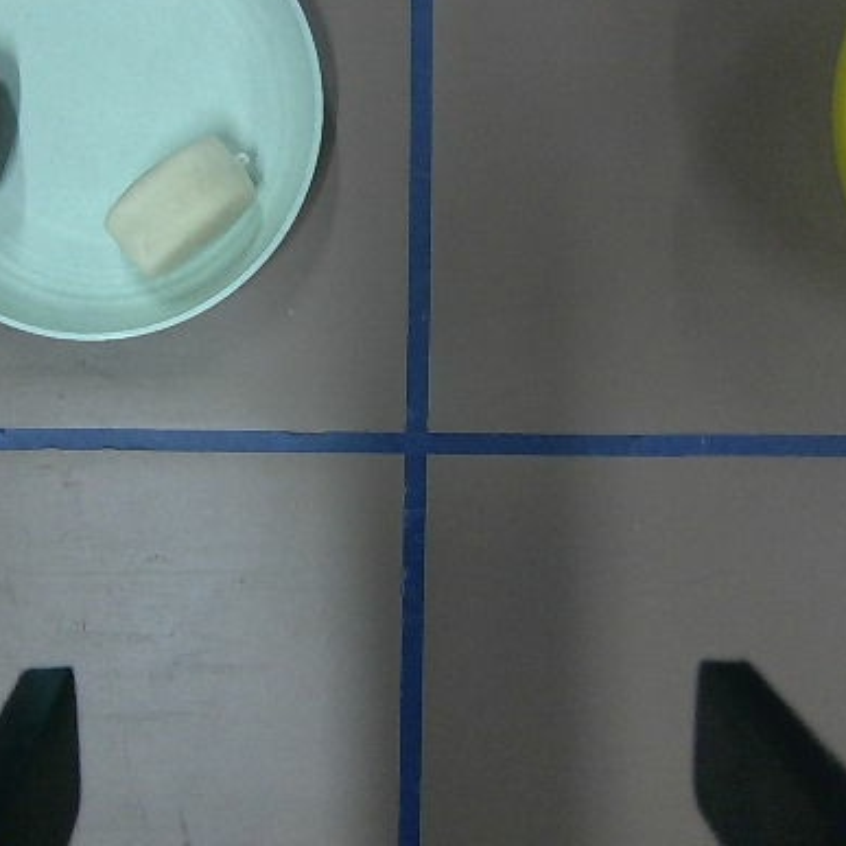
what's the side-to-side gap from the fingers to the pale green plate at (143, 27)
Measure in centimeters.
left: 8.3 centimeters
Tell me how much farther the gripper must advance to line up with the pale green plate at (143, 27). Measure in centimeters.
~30.9 centimeters
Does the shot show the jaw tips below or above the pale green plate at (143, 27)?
below
